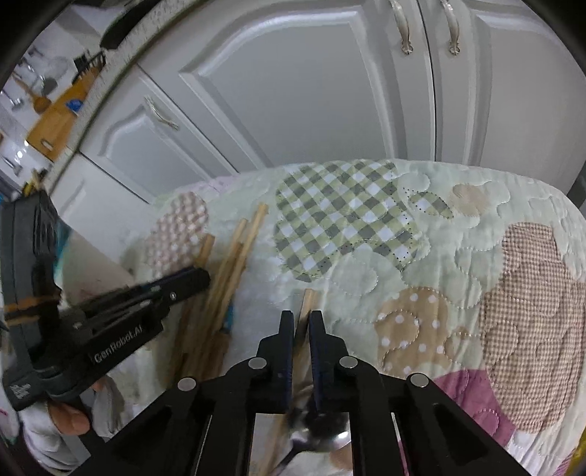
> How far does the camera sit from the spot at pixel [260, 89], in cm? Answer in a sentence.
In this image, the depth of the spot at pixel [260, 89] is roughly 31.9 centimeters.
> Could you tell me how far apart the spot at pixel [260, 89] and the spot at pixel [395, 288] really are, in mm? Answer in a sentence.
Measured point to point, the spot at pixel [260, 89] and the spot at pixel [395, 288] are 360 millimeters apart.
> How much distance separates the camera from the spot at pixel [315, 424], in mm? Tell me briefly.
The spot at pixel [315, 424] sits 88 millimeters from the camera.
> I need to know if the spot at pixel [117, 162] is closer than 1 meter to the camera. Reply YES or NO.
YES.
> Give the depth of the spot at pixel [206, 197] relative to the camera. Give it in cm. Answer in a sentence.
The camera sees the spot at pixel [206, 197] at a depth of 23.5 centimeters.
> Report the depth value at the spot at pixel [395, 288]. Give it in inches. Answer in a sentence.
The camera is separated from the spot at pixel [395, 288] by 4.5 inches.
